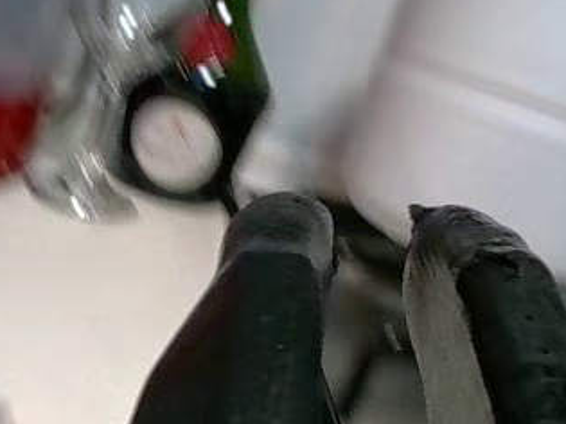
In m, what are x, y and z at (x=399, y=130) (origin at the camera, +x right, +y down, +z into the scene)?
(0.062, -0.045, 0.384)

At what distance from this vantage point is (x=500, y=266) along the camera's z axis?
7.4 cm

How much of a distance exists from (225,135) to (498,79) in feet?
0.609

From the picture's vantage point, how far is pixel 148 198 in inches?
18.49

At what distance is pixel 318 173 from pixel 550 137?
25.1 cm

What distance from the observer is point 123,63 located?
41.5cm

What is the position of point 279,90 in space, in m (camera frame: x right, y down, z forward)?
(-0.004, -0.095, 0.555)

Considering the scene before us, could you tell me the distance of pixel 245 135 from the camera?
47.9 centimetres

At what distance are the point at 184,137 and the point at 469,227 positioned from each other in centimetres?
38.3

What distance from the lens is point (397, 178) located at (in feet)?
1.253

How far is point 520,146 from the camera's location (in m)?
0.350

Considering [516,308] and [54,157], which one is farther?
[54,157]

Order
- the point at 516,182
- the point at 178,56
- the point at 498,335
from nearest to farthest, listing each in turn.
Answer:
the point at 498,335
the point at 516,182
the point at 178,56

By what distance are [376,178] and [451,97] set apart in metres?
0.062

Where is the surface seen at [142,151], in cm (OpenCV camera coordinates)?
(-9.0, -3.9, 45.7)

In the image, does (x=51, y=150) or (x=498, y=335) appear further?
(x=51, y=150)

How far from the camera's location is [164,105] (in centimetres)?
44.8

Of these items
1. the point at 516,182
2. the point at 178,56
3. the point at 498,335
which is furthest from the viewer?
the point at 178,56

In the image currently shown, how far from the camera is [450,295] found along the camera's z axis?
77 mm

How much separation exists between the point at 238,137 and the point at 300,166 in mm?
107

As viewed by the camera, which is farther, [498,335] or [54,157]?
[54,157]

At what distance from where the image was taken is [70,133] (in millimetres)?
453

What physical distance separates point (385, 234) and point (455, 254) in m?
0.321
